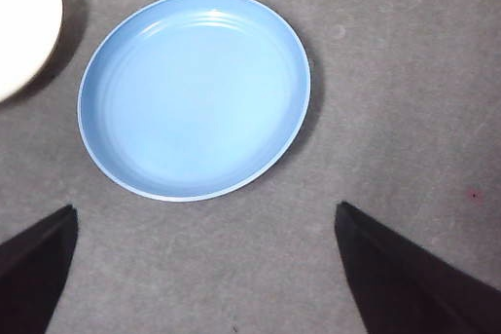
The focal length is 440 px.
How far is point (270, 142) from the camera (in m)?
0.346
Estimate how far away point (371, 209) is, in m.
0.324
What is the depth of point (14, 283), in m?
0.089
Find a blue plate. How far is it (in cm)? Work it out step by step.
Pixel: (195, 90)
Endpoints: (87, 149), (299, 43)
Size in the image = √((299 - 87)² + (149 - 43)²) = 237 px
True size ≈ 19.6 cm
Distance from the camera = focal length × true size / size in the image = 440 × 19.6 / 237 = 36.4 cm
